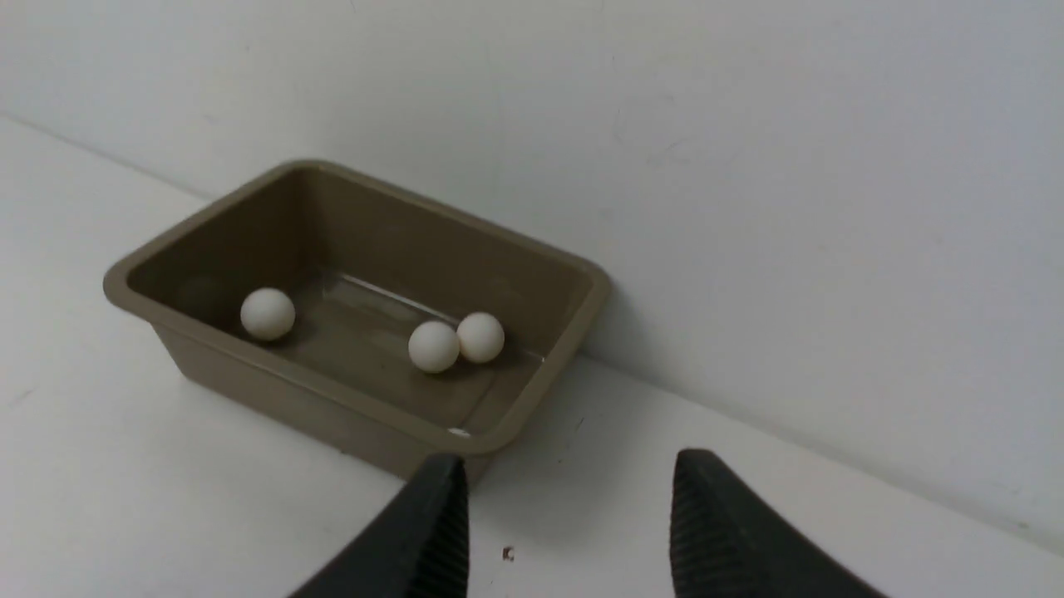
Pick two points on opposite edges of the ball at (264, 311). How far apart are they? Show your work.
Physical size ≈ 4.1 cm
Endpoints: (248, 295), (286, 333)
Size in the image = √((286 − 248)² + (333 − 295)²) = 54 px
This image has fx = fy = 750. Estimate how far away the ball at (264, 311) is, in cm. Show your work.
Depth = focal length × physical size / size in the image = 750 × 4.1 / 54 = 56.9 cm
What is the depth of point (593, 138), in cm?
55.8
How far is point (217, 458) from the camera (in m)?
0.53
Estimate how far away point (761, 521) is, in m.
0.09
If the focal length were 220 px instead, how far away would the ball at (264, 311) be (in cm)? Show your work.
Depth = focal length × physical size / size in the image = 220 × 4.1 / 54 = 16.7 cm
